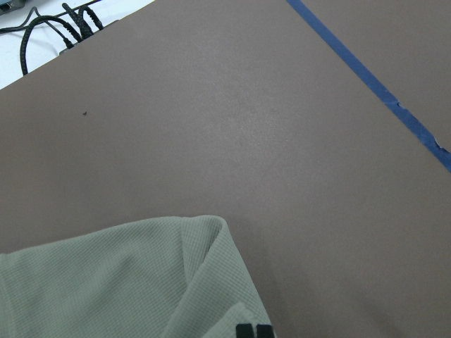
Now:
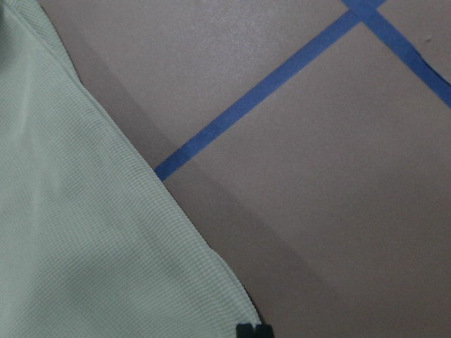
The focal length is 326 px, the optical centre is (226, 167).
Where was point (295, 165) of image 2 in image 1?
out of view
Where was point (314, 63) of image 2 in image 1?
out of view
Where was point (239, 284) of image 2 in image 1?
out of view
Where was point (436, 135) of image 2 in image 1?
out of view
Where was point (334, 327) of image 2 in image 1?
out of view
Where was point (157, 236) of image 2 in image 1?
out of view
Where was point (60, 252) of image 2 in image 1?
out of view
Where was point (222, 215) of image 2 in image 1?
out of view
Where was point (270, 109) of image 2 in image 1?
out of view
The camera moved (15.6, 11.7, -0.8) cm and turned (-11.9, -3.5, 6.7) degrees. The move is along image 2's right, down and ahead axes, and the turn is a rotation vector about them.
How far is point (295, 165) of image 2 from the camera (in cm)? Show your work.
Same point in image 1: out of view, so can't triangulate
Depth ≈ 18.6 cm
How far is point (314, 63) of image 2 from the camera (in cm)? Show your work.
Same point in image 1: out of view, so can't triangulate
Depth ≈ 19.1 cm
